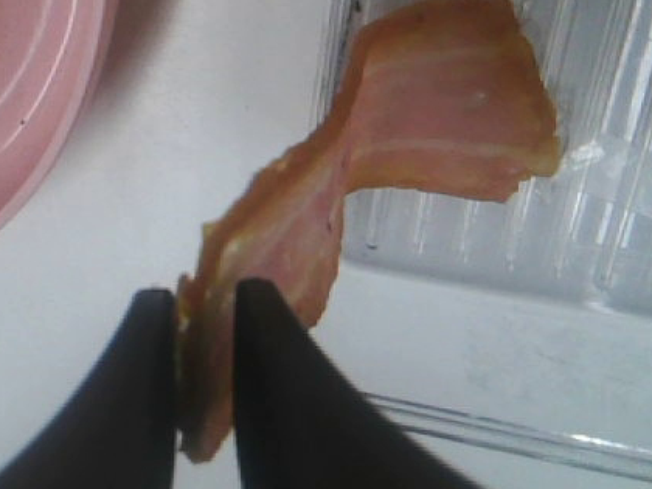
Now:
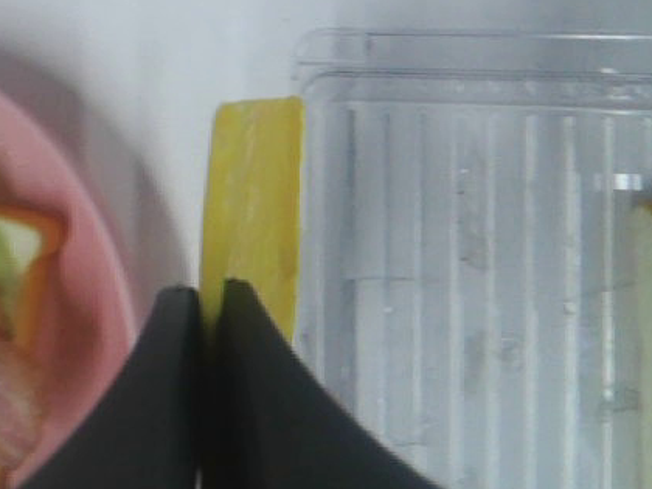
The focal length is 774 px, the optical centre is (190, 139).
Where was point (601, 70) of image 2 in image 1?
out of view
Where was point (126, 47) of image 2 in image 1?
out of view
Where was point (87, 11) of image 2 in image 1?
out of view
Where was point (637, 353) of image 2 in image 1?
out of view
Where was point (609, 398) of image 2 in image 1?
out of view
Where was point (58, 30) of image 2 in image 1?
out of view
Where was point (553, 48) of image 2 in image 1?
out of view
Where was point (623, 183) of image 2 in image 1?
out of view
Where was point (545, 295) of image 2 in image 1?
out of view
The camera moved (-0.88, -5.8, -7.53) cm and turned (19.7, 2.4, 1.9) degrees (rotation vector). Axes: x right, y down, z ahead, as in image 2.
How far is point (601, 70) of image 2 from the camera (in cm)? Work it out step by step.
In image 1: out of view, so can't triangulate
Depth ~ 24.4 cm
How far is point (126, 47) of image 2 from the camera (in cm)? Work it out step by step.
In image 1: out of view, so can't triangulate
Depth ~ 27.1 cm
